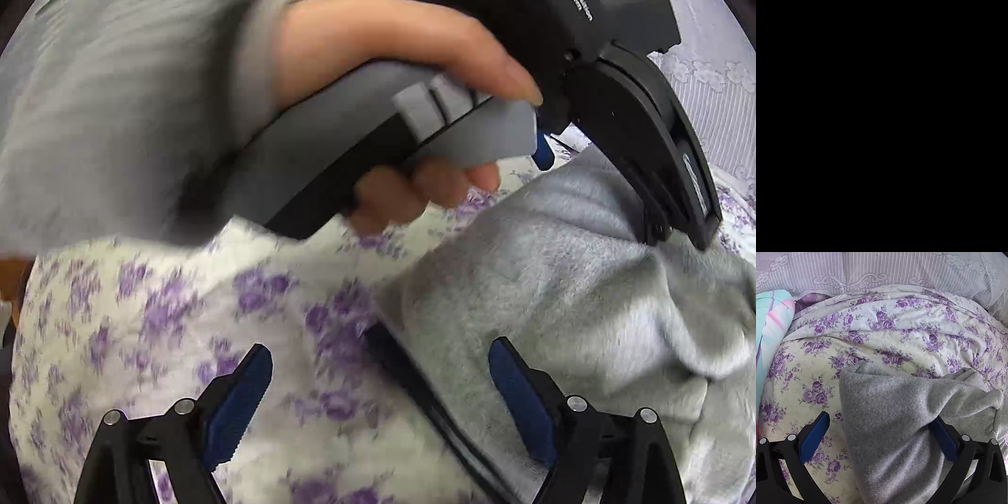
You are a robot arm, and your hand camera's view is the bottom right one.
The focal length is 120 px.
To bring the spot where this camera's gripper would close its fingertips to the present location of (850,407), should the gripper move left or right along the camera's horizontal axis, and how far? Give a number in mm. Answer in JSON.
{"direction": "left", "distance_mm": 18}

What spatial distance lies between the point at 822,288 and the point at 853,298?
0.331 ft

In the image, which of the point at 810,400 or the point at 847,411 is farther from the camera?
the point at 810,400

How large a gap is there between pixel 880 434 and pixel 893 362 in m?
0.156

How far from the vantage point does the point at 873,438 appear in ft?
0.244

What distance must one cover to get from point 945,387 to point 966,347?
0.702ft

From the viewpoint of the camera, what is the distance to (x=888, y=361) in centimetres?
21.3

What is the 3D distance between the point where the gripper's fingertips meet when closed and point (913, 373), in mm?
113

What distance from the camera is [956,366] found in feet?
0.795

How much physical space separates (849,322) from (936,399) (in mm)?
183

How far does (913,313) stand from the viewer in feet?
0.627

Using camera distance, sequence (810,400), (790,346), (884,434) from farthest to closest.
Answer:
(790,346)
(810,400)
(884,434)

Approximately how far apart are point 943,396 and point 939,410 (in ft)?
0.040

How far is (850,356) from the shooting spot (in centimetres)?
20.2

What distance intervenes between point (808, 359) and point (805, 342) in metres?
0.047

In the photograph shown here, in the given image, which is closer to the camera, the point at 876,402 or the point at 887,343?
the point at 876,402

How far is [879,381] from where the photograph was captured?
84 millimetres

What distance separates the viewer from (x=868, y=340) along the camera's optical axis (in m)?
0.202

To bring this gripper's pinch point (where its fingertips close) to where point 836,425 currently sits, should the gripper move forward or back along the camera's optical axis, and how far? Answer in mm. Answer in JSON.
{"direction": "forward", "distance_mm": 27}

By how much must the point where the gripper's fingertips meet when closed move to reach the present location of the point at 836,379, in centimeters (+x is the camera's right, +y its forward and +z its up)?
(-7.2, 5.9, 3.3)

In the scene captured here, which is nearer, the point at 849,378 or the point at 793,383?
the point at 849,378

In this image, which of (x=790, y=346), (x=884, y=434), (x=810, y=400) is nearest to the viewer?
(x=884, y=434)

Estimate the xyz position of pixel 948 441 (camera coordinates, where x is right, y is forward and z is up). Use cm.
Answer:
(4.6, 6.3, -4.3)

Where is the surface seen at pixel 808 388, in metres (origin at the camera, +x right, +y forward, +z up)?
(-0.120, 0.168, -0.017)

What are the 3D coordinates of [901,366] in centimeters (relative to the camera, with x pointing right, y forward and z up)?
(3.6, 21.2, 2.2)

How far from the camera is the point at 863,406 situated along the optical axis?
7.7 cm

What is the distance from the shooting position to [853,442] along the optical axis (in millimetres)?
78
